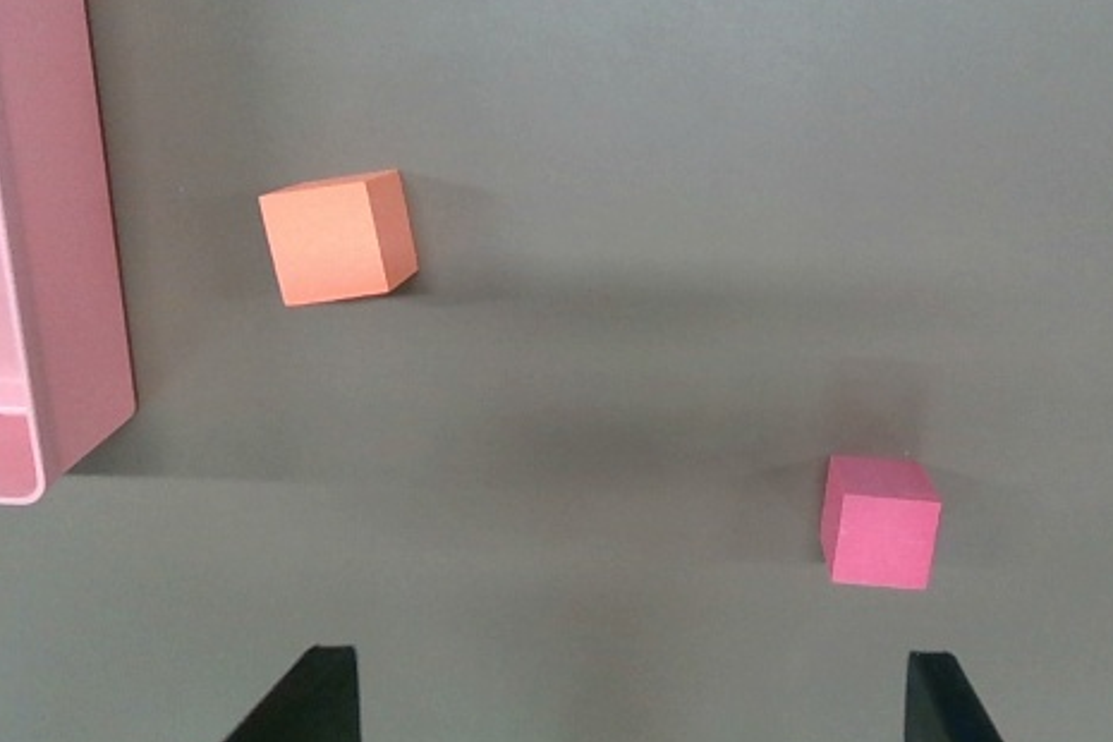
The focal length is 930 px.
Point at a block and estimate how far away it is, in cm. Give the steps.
Location: (338, 233)
Opposite edges: (272, 250), (407, 227)
Size in the image = sqrt((407 - 272)^2 + (250 - 227)^2) = 137 px
Actual size ≈ 7.4 cm
Depth = focal length * actual size / size in the image = 930 * 7.4 / 137 = 50.2 cm
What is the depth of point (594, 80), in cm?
53.9
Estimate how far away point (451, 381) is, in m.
0.587
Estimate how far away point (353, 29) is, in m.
0.531
